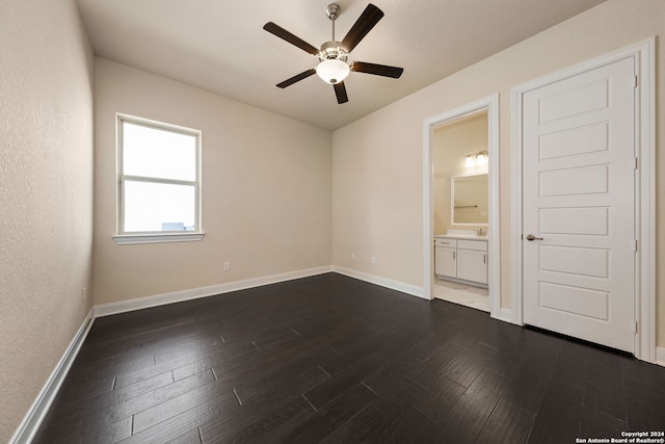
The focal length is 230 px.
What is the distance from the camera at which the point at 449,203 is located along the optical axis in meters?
4.70

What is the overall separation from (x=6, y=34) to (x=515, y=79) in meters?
3.76

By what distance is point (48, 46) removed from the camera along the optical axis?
4.82 ft

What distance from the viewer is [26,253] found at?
1.19 meters

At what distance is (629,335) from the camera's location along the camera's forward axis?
1881 mm

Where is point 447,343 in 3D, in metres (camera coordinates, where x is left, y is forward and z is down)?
(-1.04, 2.08, 1.10)

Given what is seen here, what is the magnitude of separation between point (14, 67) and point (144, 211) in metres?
2.18

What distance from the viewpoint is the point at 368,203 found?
417 centimetres

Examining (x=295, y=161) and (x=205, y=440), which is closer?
(x=205, y=440)

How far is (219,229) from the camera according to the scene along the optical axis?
351cm

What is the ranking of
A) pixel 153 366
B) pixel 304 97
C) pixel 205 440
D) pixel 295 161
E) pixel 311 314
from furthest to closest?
pixel 295 161, pixel 304 97, pixel 311 314, pixel 153 366, pixel 205 440

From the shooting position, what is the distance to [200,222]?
3.34 metres

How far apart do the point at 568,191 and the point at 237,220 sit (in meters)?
4.03

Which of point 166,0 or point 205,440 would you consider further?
point 166,0

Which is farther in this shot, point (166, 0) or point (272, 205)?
point (272, 205)

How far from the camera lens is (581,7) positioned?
2006mm

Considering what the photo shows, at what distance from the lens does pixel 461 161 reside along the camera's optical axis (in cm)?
442

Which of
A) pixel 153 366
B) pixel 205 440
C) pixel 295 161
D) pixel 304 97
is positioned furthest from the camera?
pixel 295 161

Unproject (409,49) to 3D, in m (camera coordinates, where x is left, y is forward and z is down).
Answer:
(-0.84, 2.52, -1.88)

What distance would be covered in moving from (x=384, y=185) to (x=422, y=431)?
319cm

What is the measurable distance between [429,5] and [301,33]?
118 centimetres

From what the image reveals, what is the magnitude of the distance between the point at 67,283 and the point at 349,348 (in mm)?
2262

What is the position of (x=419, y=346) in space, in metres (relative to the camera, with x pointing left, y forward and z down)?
(-0.76, 2.04, 1.10)
